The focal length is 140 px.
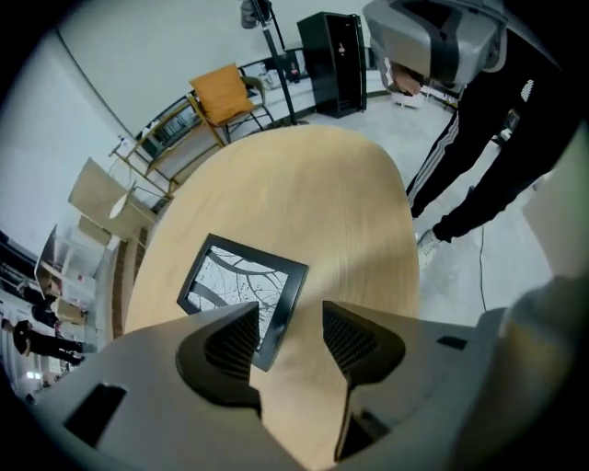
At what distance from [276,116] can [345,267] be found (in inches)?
67.27

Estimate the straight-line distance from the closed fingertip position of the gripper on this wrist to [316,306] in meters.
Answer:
0.029

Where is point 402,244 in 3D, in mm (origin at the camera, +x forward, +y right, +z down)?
(133, 123, 11)

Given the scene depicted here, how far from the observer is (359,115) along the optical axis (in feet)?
3.821

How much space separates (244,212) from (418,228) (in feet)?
2.666

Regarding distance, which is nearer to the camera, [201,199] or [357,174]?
[357,174]

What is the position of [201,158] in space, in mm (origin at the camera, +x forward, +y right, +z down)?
(1178, -954, -784)

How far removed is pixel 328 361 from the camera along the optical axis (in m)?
0.100

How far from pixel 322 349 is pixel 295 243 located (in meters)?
0.115

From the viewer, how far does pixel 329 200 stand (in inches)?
7.15

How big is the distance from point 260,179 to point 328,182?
11.8cm

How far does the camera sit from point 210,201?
0.806ft

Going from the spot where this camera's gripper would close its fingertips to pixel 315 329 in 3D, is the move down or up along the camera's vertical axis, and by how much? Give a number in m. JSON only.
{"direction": "down", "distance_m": 0.038}

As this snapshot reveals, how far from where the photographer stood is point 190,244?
0.206 meters

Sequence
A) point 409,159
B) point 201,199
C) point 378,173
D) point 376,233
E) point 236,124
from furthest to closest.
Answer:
point 236,124 → point 409,159 → point 201,199 → point 378,173 → point 376,233

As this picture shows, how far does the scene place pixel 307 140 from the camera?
0.871ft

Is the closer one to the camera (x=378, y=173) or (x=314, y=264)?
(x=314, y=264)

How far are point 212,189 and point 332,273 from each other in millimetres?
286

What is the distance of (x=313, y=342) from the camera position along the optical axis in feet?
0.366

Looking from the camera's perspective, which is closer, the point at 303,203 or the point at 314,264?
the point at 314,264

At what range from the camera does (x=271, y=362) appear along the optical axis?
10.8cm

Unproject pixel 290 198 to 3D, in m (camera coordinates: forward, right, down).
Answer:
(0.198, -0.005, -0.053)

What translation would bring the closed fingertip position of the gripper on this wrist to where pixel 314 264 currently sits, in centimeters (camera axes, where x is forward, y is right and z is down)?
(3.7, 1.4, -2.1)

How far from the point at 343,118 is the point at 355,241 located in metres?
1.686

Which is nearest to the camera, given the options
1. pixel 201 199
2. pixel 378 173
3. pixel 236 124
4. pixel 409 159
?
pixel 378 173

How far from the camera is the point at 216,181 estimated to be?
276mm

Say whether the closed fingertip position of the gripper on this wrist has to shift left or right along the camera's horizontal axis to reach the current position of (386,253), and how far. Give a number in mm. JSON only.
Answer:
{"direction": "right", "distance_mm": 92}
